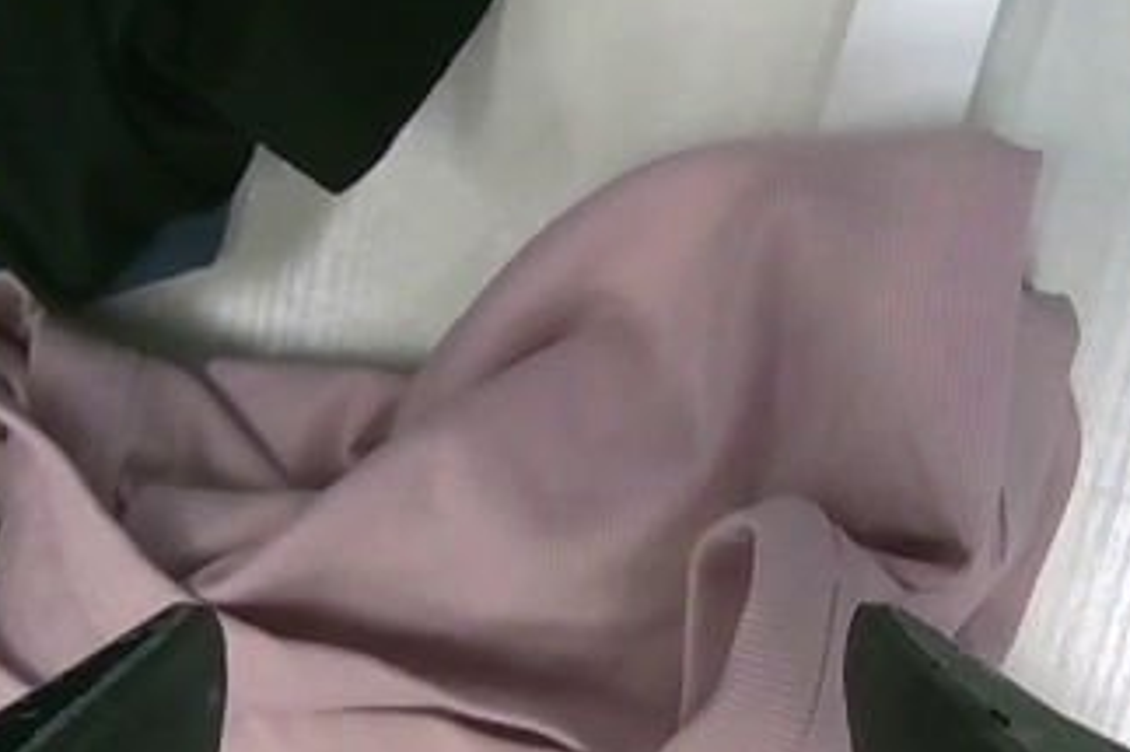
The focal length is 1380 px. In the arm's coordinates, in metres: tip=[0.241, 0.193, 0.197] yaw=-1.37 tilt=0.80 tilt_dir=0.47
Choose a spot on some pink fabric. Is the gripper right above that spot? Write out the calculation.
Pink fabric: at (540, 585)
Going straight down, the gripper lands at: (714, 471)
Offset right in the image: about -0.036 m
Offset up in the image: about -0.026 m
Image right, in the arm's axes = (cos(yaw), sin(yaw)) = (cos(-1.37), sin(-1.37)) = (0.199, -0.980)
Image up, in the arm's axes = (-sin(yaw), cos(yaw)) = (0.980, 0.199)
Move = offset right * image right + offset up * image up = -0.036 * (0.199, -0.980) + (-0.026) * (0.980, 0.199) = (-0.033, 0.030) m
Target = tip + move = (0.241, 0.193) + (-0.033, 0.030) = (0.208, 0.223) m
Distance to move = sqrt((-0.033)^2 + 0.030^2) = 0.045 m
Lined up (within 0.02 m)? 0.045 >= 0.02, so no
